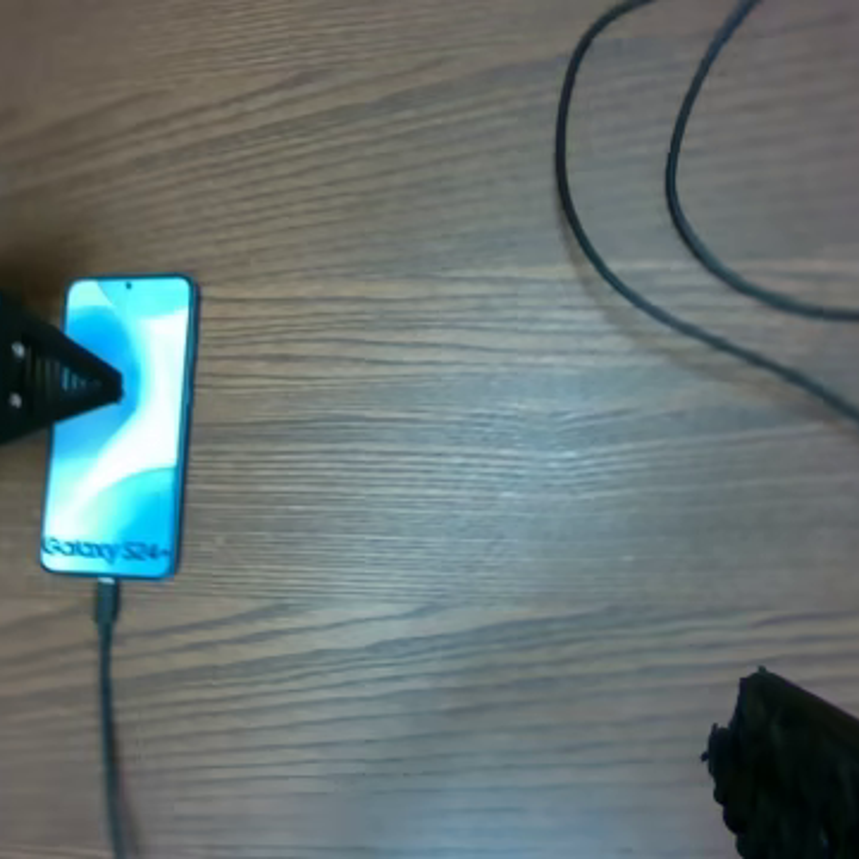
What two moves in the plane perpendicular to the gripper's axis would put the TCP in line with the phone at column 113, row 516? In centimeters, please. left 12.9, down 13.8
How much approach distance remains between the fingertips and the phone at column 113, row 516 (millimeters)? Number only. 273
